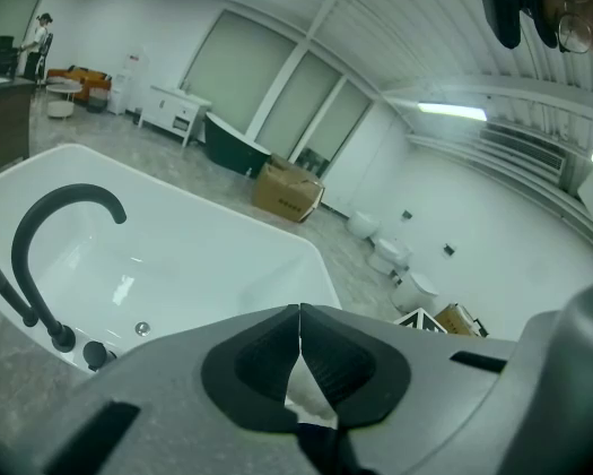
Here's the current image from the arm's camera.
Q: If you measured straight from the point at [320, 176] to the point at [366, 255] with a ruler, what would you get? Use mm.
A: 1927mm
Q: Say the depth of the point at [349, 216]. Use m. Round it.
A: 4.09m
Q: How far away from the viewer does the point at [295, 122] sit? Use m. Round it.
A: 2.94m
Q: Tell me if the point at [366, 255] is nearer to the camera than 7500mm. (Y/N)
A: Y
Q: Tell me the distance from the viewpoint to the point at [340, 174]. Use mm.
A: 3550mm
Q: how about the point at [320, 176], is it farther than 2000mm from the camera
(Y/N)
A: Y
